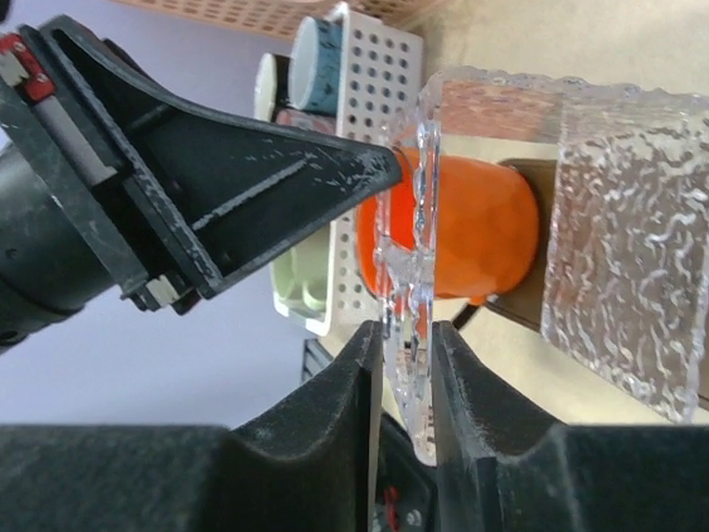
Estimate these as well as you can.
### Report fingertip-to-orange mug range.
The Euclidean distance from the gripper fingertips to the orange mug is 0.168 metres.

